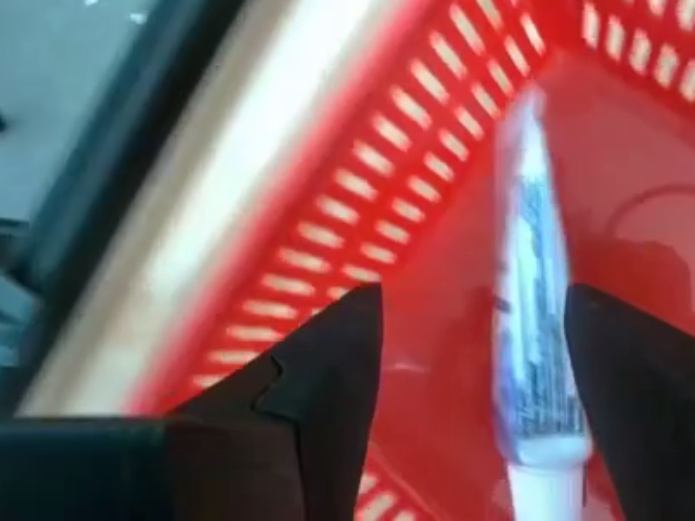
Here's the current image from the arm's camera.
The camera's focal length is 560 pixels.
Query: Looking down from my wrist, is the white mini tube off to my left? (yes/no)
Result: no
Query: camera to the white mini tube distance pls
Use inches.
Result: 4.7 inches
